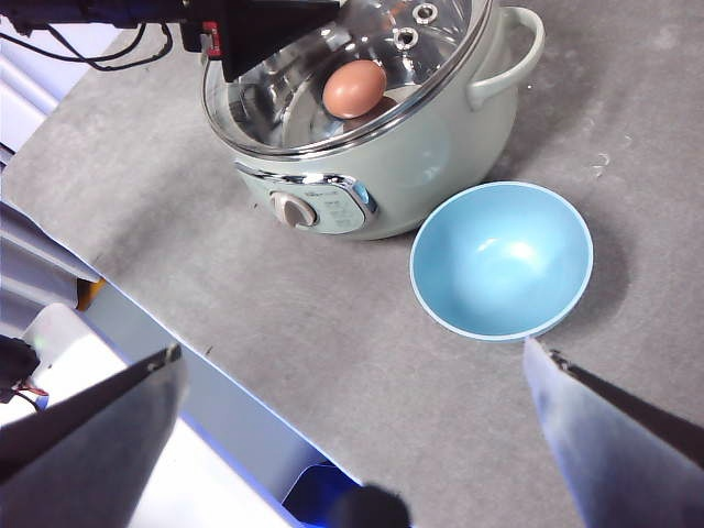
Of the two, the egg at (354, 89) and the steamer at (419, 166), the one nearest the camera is the steamer.
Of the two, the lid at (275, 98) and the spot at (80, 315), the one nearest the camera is the lid at (275, 98).
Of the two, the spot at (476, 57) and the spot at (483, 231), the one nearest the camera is the spot at (476, 57).
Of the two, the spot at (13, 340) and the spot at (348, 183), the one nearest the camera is the spot at (348, 183).
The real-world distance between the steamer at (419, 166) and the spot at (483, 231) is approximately eight centimetres.
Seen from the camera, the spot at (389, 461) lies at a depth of thirty-five centimetres.
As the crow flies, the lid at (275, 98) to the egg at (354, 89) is eight centimetres.
